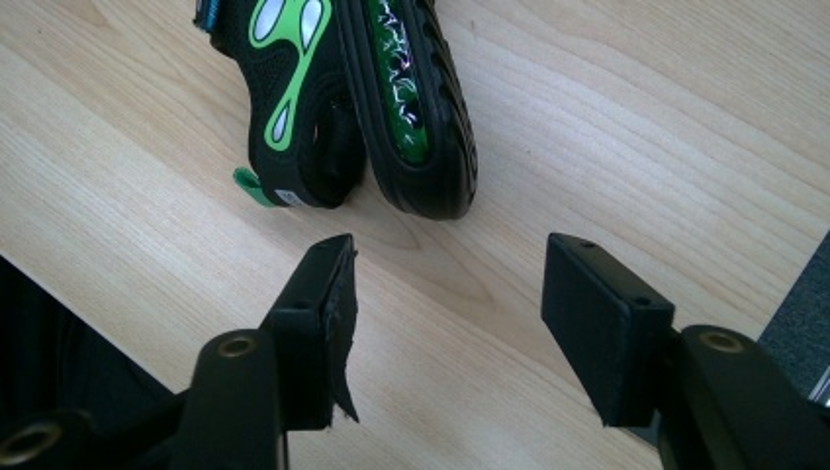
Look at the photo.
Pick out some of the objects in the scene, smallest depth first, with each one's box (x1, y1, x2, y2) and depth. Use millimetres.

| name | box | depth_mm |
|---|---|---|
| black green shoe | [335, 0, 478, 219] | 129 |
| black green shoe | [194, 0, 366, 208] | 149 |

